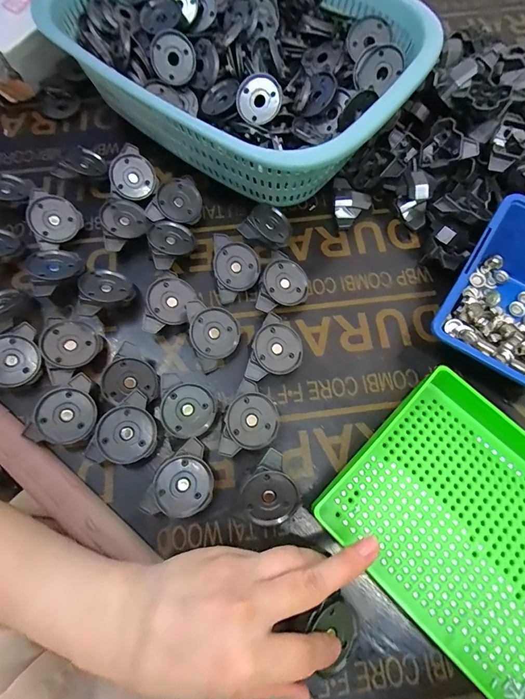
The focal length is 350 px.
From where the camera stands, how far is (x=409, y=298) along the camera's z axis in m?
0.331

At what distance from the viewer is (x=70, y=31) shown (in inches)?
13.69

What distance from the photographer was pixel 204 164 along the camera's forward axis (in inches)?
13.25

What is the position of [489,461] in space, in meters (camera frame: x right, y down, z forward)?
(0.174, 0.086, 0.271)

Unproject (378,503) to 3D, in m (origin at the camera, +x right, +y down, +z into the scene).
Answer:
(0.085, 0.114, 0.262)

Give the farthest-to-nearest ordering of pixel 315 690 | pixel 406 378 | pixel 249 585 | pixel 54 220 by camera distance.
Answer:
pixel 54 220, pixel 406 378, pixel 315 690, pixel 249 585

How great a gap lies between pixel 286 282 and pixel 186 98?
9.25 inches

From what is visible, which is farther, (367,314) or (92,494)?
(367,314)

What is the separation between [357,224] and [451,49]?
19.9 centimetres

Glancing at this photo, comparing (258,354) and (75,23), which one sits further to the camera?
(75,23)

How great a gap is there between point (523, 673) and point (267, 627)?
18.0 cm

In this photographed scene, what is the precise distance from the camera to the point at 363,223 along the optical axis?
0.355 meters

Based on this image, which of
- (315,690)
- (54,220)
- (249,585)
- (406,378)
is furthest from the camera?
(54,220)

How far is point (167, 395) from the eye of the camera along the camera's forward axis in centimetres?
27.2

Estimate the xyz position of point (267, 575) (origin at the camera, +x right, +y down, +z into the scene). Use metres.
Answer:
(0.003, 0.127, 0.199)

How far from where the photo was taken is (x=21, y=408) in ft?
0.971

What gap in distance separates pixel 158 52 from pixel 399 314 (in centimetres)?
35.2

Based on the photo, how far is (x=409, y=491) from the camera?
0.866 ft

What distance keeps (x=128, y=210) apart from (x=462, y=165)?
0.322 metres

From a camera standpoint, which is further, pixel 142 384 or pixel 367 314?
pixel 367 314

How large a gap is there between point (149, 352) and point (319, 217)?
8.42 inches

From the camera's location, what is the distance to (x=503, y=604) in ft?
0.787

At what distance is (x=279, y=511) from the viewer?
10.23 inches
